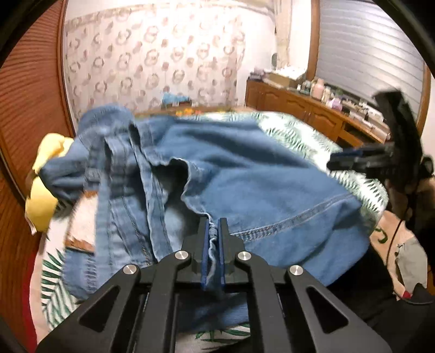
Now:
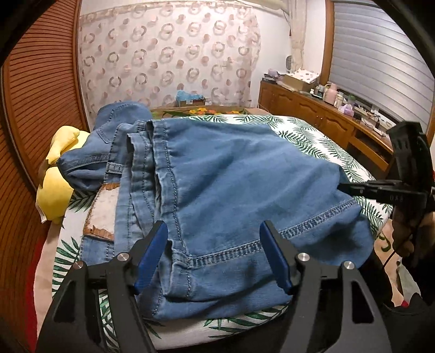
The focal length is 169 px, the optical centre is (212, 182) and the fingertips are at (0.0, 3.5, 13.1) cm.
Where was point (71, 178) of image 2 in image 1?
[53, 188]
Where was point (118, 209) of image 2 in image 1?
[97, 218]
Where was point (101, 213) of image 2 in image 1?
[81, 223]
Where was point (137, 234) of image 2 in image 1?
[117, 244]
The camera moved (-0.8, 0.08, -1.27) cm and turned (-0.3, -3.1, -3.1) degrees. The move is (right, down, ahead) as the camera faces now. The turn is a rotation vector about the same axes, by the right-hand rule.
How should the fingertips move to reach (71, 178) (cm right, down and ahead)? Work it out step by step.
Match in image 1: (53, 188)
Lens distortion: too large to triangulate
Estimated depth ≈ 16.6 cm
Right of the camera ≈ -18.8 cm
Down from the camera ≈ -0.5 cm
From the fingertips = (right, down, depth) - fingertips = (-18.8, -0.5, 16.6) - (0.0, 3.5, 13.1) = (-18.8, -4.0, 3.5) cm
Is that point where the fingertips would close? no
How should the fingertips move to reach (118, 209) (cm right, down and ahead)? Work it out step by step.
Match in image 1: (97, 218)
Lens distortion: too large to triangulate
Estimated depth ≈ 14.2 cm
Right of the camera ≈ -9.0 cm
Down from the camera ≈ 2.5 cm
From the fingertips = (right, down, depth) - fingertips = (-9.0, 2.5, 14.2) - (0.0, 3.5, 13.1) = (-9.0, -1.0, 1.1) cm
Is that point where the fingertips would close? no
